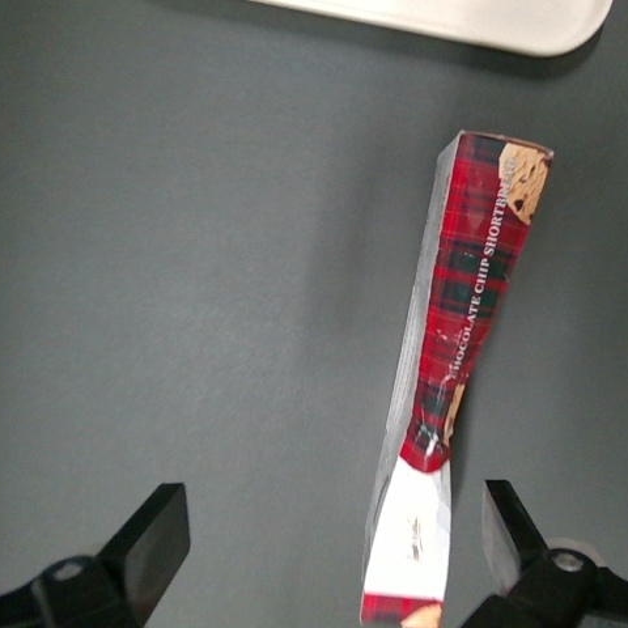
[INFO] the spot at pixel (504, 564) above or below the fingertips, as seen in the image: below
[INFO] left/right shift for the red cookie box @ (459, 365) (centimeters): right 5.0
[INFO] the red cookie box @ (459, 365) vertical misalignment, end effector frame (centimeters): up 2.5
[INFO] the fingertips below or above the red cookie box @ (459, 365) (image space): below
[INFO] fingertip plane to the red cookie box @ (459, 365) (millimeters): 53
